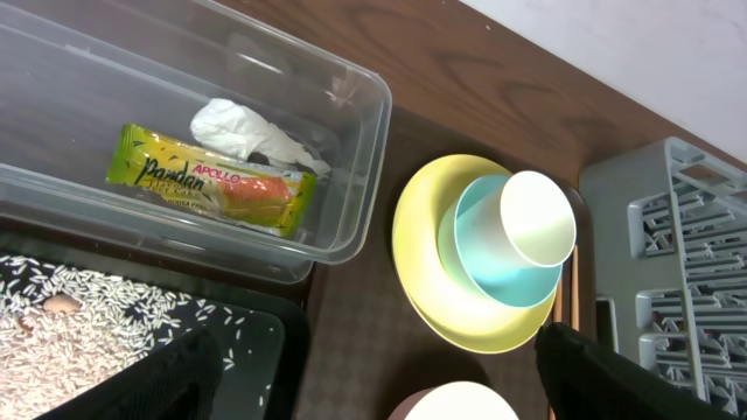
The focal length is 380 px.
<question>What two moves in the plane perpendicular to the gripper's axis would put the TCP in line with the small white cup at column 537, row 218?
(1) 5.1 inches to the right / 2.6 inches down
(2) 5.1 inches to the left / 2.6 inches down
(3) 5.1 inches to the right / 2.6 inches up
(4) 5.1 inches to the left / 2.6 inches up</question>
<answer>(1) 5.1 inches to the right / 2.6 inches down</answer>
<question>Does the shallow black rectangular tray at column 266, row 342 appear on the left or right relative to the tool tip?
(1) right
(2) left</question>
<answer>(2) left</answer>
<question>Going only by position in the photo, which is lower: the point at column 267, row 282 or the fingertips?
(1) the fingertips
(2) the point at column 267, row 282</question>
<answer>(1) the fingertips</answer>
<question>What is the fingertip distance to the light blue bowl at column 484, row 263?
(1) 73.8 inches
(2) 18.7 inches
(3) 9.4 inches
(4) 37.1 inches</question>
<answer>(3) 9.4 inches</answer>
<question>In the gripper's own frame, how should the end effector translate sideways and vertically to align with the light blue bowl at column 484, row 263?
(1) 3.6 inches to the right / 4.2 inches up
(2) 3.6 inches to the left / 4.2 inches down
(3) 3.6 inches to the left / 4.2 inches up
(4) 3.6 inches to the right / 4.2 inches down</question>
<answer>(4) 3.6 inches to the right / 4.2 inches down</answer>
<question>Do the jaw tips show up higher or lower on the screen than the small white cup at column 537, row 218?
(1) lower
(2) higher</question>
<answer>(1) lower</answer>
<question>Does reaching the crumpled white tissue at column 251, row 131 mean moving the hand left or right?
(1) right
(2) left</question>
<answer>(2) left</answer>
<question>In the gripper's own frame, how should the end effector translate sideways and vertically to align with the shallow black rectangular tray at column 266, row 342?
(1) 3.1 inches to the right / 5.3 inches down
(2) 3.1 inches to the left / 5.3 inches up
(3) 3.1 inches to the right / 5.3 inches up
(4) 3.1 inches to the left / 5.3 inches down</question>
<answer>(4) 3.1 inches to the left / 5.3 inches down</answer>
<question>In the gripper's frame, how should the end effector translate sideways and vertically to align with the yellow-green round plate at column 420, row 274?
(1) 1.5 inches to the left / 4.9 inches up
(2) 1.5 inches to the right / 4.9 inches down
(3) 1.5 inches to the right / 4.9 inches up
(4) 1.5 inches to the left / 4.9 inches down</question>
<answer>(2) 1.5 inches to the right / 4.9 inches down</answer>
